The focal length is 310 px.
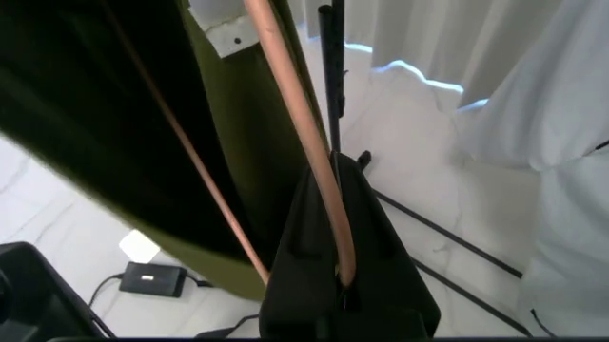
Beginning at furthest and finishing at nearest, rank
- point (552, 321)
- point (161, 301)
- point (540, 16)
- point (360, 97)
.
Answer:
point (360, 97), point (161, 301), point (540, 16), point (552, 321)

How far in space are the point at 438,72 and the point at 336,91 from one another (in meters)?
0.840

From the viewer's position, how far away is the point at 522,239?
1006mm

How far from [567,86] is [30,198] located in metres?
1.807

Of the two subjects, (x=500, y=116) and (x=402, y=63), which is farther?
(x=402, y=63)

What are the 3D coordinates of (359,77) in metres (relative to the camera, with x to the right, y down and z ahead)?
(0.264, -0.425, 1.422)

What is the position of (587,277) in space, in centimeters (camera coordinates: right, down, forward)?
(44.1, 16.8, 47.0)

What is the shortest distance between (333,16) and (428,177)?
814mm

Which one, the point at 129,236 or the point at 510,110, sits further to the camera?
the point at 129,236

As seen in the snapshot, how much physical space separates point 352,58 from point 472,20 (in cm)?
55.6

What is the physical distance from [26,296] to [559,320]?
81.8cm

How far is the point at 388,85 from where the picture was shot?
4.533ft

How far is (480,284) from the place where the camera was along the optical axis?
3.147 ft

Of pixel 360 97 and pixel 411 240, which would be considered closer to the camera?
pixel 411 240

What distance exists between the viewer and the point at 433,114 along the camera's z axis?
1.280 m

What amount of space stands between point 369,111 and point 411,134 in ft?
0.662

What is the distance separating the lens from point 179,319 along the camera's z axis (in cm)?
103.7

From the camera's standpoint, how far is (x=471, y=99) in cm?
124.0

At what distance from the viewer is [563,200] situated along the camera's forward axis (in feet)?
1.458

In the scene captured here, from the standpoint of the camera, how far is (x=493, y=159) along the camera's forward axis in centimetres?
67.2

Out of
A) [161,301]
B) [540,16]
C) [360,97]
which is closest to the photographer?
[540,16]

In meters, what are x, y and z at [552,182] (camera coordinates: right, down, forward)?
(0.380, 0.020, 0.462)

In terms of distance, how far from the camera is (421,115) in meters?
1.284
